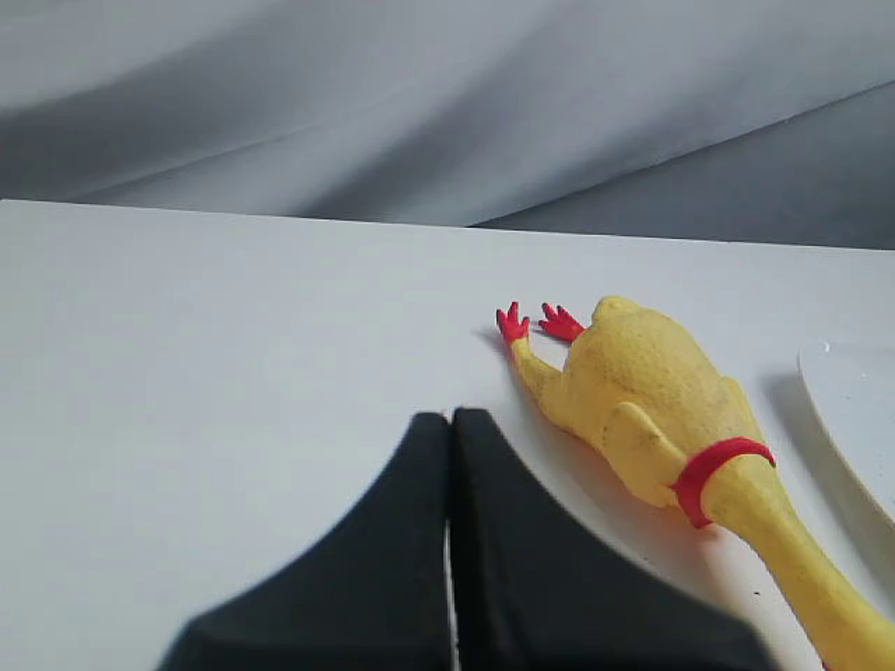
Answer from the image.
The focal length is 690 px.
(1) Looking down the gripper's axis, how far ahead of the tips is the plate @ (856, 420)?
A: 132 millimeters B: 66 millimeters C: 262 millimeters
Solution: C
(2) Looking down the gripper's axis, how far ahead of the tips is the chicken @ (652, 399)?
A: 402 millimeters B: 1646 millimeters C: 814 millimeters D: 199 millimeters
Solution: D
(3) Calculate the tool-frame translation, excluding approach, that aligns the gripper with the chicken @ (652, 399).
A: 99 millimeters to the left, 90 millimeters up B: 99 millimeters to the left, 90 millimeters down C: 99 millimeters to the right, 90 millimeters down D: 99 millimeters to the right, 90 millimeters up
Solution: C
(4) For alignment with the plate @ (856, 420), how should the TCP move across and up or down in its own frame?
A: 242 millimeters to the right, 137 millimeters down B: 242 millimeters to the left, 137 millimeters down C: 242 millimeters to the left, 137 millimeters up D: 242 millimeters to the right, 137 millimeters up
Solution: A
